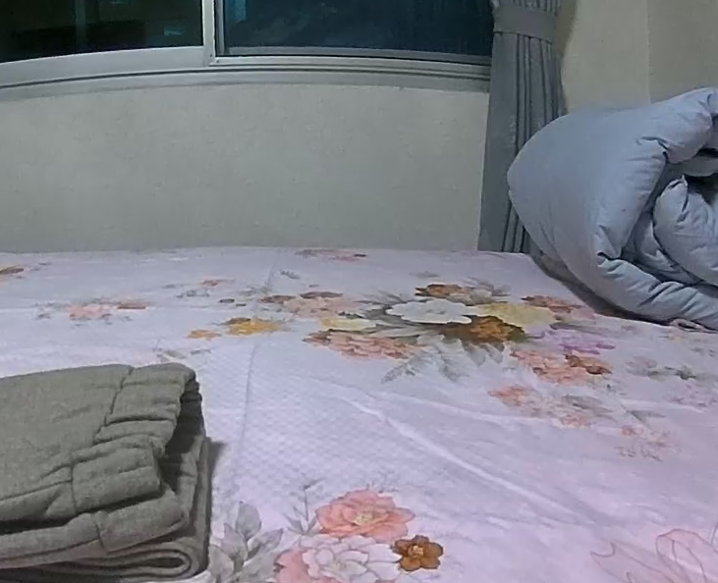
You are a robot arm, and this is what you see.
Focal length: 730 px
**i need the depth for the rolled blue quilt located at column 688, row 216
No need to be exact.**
981 mm

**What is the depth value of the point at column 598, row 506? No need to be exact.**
467 mm

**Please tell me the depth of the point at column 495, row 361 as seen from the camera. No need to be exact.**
778 mm

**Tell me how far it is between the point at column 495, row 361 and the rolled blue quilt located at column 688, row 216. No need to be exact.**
432 mm

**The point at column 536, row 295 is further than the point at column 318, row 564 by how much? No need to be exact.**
771 mm

